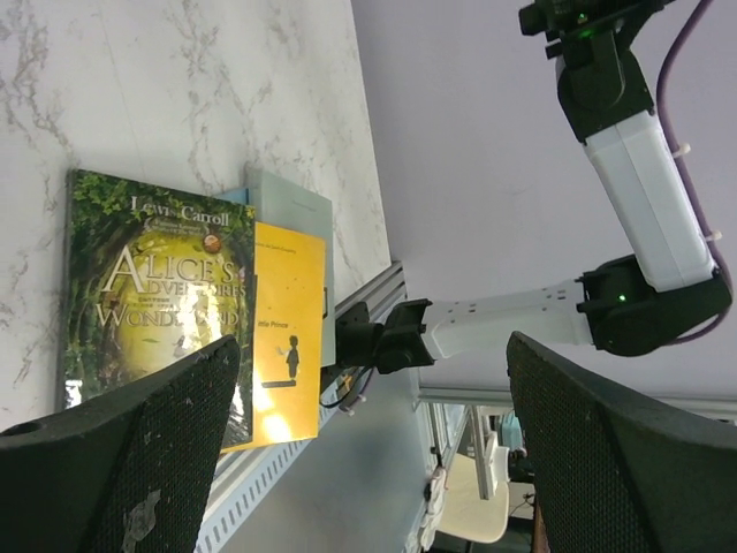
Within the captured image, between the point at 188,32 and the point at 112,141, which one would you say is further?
the point at 188,32

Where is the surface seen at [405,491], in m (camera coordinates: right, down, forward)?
(0.061, 0.422, 0.890)

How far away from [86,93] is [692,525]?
41.4 centimetres

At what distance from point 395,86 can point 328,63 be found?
0.573 feet

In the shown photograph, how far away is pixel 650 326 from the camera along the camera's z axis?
17.30 inches

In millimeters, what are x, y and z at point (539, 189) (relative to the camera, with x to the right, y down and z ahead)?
(288, -156, 789)

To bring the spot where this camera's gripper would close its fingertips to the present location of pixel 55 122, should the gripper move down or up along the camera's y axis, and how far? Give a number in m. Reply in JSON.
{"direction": "up", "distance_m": 0.128}

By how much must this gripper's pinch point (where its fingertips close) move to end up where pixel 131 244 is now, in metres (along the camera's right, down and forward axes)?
(-0.181, -0.044, 0.187)

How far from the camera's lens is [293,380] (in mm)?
463

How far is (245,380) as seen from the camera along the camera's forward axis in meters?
0.41

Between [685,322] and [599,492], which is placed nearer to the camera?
[599,492]

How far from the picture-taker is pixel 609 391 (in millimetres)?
91

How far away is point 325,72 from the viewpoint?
0.68 metres

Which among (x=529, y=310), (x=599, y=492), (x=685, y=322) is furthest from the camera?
(x=529, y=310)

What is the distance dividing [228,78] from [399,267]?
1.688 ft

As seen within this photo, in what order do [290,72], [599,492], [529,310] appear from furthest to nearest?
[290,72] → [529,310] → [599,492]

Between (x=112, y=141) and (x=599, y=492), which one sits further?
(x=112, y=141)

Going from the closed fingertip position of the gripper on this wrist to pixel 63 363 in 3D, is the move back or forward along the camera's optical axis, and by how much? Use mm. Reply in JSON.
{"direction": "forward", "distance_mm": 151}

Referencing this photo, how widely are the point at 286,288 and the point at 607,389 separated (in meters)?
0.40

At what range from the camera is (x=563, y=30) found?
13.28 inches

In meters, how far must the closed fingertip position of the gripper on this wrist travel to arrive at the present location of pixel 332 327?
0.44

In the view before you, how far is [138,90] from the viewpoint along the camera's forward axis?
0.38 m

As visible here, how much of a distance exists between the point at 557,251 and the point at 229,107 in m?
0.60

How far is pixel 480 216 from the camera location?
0.84 m

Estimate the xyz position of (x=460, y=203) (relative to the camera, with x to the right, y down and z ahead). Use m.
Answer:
(0.159, -0.141, 0.847)

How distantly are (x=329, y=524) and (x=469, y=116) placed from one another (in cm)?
69.0

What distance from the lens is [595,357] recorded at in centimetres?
85.1
